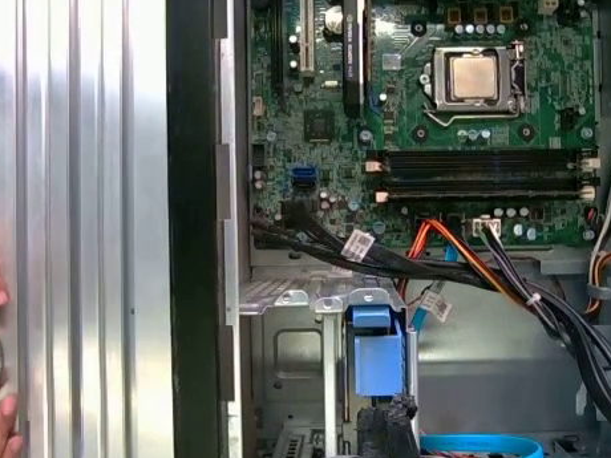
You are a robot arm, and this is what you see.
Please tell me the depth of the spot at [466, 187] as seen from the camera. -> ~13.9 in
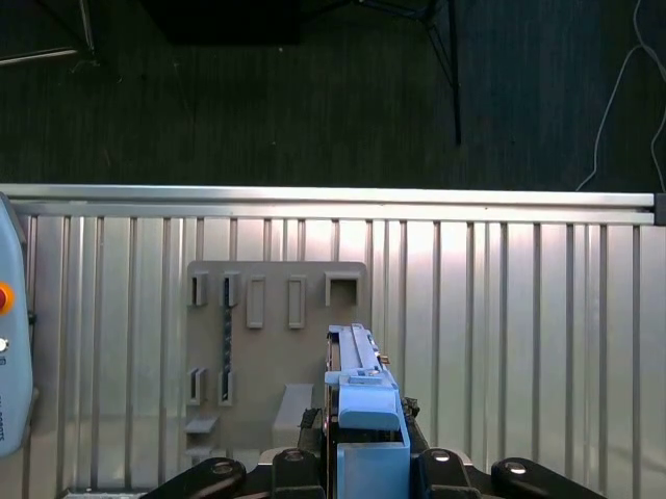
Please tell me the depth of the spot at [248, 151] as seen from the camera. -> ~50.9 in
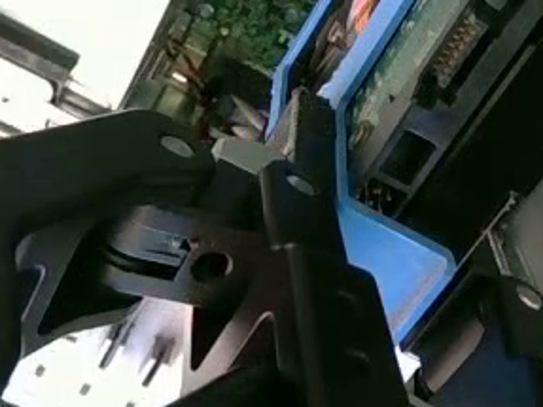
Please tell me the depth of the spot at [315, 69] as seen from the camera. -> ~8.1 in
